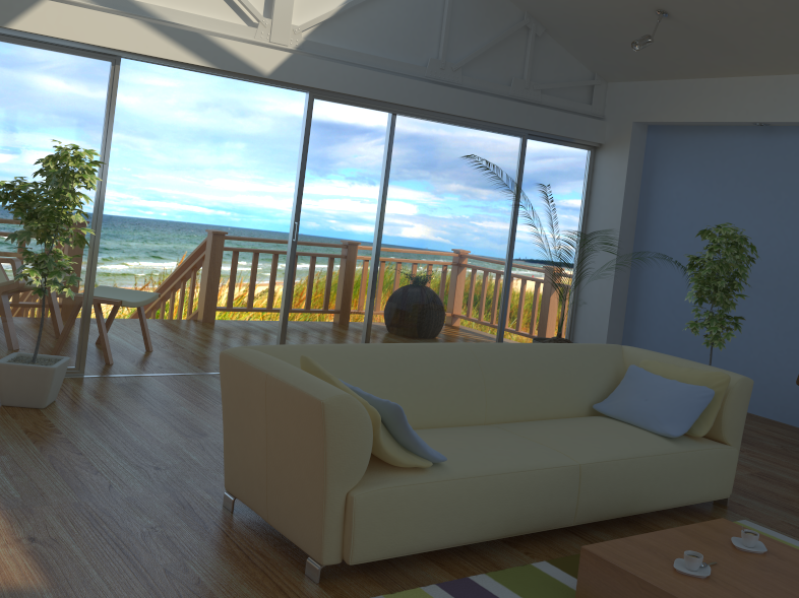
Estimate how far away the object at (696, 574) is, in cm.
297.3
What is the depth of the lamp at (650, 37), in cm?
653.3
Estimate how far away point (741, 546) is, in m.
3.253
